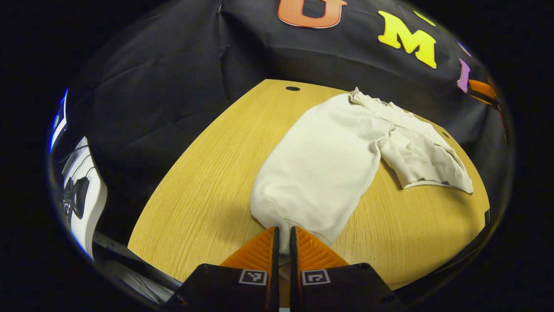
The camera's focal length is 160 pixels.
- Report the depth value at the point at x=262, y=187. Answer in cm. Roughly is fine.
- 17 centimeters
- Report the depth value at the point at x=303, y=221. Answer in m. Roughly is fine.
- 0.14 meters
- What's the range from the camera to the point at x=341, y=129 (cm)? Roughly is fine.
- 26 centimeters
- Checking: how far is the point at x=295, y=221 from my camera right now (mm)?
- 140 millimeters
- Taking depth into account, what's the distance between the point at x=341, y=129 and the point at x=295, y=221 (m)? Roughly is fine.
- 0.20 meters
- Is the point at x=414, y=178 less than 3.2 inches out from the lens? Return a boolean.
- False
